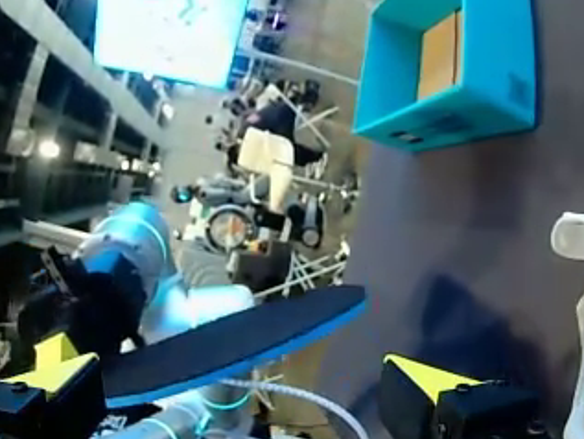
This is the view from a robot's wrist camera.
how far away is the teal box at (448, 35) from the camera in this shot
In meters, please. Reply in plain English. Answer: Maybe 0.69 metres.
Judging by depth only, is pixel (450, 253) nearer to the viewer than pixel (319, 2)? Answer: yes
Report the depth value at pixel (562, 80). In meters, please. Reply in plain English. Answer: Around 0.40 metres.
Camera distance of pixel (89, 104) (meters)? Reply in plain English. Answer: It's about 5.84 metres away.
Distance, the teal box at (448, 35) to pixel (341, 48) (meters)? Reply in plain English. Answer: Somewhere around 3.68 metres.
